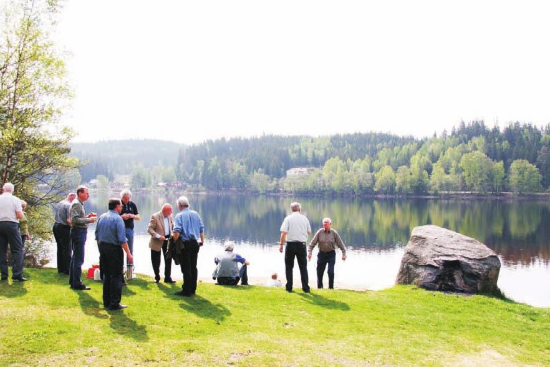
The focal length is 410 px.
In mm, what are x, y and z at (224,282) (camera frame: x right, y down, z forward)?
(-1792, 3491, 14436)

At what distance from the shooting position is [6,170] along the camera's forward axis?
63.3ft

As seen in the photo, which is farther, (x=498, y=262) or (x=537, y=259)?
(x=537, y=259)

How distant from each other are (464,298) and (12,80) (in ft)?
69.9

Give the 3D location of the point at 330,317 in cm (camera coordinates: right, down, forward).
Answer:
(150, 364, 1113)

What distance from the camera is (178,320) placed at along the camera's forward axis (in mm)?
9842

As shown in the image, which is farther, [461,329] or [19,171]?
[19,171]

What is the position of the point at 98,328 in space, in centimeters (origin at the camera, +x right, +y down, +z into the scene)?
(-381, 314, 882)

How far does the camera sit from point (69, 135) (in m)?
21.8

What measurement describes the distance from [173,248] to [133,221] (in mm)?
3019

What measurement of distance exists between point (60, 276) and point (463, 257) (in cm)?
1447

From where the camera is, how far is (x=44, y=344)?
7.84m

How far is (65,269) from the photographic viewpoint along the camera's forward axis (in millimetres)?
13776

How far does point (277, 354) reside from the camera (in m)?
8.17

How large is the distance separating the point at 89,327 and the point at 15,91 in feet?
47.7

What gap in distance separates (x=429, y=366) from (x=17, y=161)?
20.1 metres

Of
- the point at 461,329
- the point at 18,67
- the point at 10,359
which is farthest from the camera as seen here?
the point at 18,67

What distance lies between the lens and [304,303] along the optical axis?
1232 cm

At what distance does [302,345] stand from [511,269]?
3356cm

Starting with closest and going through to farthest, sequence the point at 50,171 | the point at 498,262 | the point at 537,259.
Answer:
the point at 498,262 < the point at 50,171 < the point at 537,259

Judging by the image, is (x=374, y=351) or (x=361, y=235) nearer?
(x=374, y=351)

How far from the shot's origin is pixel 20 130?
60.6 feet

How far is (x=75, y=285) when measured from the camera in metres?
11.9
